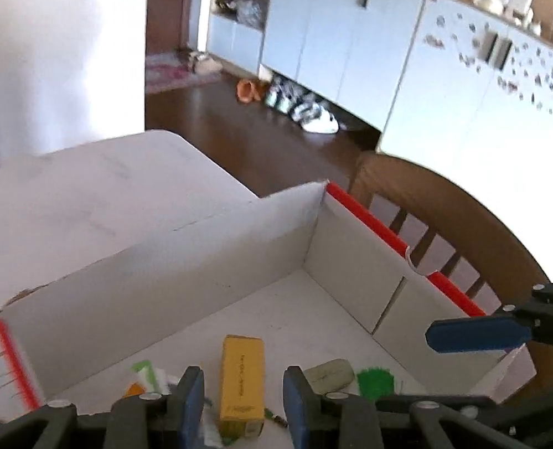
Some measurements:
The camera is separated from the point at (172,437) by 9.0 centimeters.
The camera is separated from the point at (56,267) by 36.9 centimeters.
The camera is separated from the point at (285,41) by 238.4 centimeters.
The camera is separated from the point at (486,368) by 28.0 centimeters.
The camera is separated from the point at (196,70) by 274.4 centimeters.
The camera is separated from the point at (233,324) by 35.7 centimeters.
